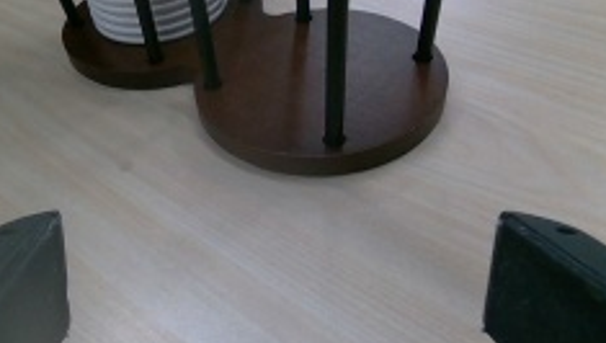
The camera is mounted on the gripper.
From where the picture was taken, point (581,174) is about 21.4 centimeters away.
From where the picture was taken, point (305,210) is about 20.6 centimeters away.
From where the picture was taken, point (248,166) is about 22.4 centimeters away.
From where the picture was taken, point (194,210) is about 20.8 centimeters away.
